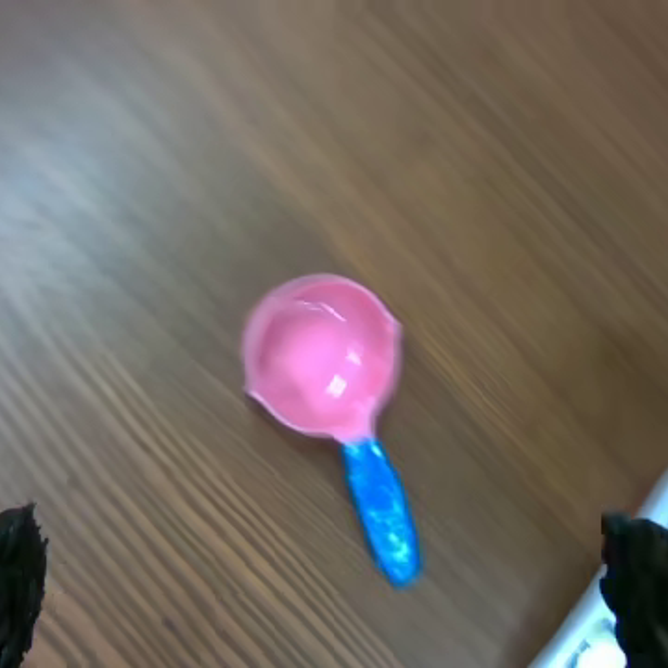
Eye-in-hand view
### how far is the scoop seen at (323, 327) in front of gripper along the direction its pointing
0.205 meters

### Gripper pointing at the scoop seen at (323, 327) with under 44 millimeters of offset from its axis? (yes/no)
No

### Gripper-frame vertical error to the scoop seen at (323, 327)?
0.059 meters down

